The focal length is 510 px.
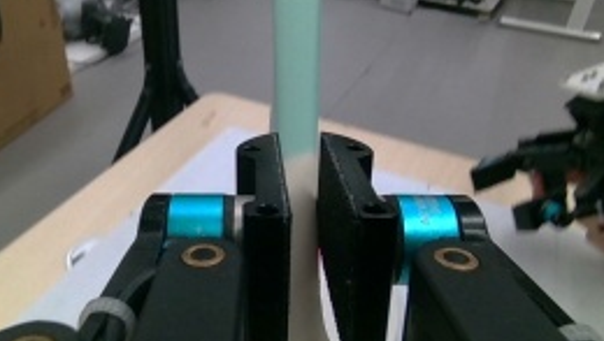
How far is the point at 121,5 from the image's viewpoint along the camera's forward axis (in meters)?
2.771

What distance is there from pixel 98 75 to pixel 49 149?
0.606 meters

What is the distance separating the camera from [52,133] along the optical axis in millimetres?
1742

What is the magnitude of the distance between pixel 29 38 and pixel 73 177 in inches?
21.49

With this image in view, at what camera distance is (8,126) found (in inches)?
64.90

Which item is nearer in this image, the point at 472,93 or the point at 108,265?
the point at 108,265

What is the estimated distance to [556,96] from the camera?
2.336 metres

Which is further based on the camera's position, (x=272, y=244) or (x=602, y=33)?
(x=602, y=33)

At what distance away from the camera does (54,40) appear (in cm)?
178.9

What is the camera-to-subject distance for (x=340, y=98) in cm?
217.8

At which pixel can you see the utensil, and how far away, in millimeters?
(293, 38), 111 millimeters

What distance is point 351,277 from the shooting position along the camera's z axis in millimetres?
81

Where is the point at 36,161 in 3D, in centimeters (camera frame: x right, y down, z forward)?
(-88.5, -3.0, 159.5)

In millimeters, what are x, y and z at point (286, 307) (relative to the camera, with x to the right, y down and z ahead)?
(-3, 22, 82)

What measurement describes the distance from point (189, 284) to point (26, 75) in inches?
75.61

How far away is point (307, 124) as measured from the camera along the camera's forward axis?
0.357 ft

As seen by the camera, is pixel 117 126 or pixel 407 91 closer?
pixel 117 126

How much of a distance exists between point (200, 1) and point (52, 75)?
1541mm
